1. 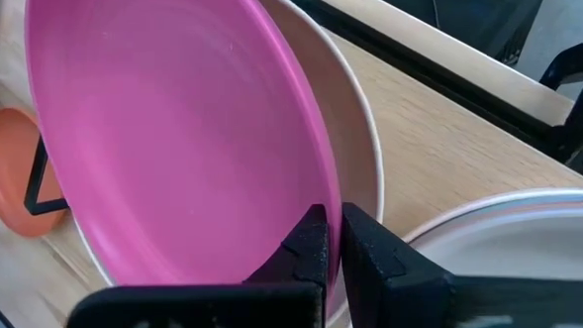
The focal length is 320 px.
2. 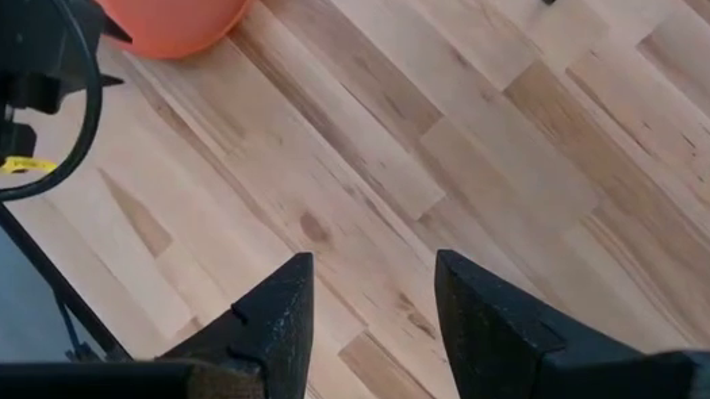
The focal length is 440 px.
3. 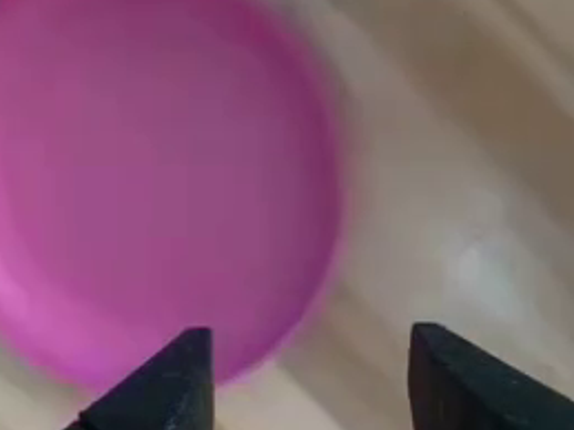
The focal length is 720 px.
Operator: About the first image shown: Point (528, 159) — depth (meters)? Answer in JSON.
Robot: {"result_m": 0.130}
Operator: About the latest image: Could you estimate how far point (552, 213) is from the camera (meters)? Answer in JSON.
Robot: {"result_m": 0.299}
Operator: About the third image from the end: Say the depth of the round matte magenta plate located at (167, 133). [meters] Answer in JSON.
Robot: {"result_m": 0.150}
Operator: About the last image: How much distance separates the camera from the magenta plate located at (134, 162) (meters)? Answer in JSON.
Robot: {"result_m": 0.325}
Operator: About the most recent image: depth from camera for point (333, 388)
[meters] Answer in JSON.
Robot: {"result_m": 0.332}
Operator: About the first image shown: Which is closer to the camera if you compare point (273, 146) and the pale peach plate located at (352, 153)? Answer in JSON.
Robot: {"result": "point (273, 146)"}
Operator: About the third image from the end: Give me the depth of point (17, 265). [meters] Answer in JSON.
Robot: {"result_m": 0.589}
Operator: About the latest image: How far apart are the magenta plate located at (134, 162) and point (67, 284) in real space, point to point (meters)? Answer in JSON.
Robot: {"result_m": 0.071}
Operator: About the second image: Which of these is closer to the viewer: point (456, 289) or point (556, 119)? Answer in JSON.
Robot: {"result": "point (456, 289)"}
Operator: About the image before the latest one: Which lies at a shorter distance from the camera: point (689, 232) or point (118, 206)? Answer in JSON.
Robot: {"result": "point (689, 232)"}
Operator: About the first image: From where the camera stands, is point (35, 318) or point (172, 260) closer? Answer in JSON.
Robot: {"result": "point (172, 260)"}
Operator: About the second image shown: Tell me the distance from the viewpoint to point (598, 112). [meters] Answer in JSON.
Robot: {"result_m": 0.352}
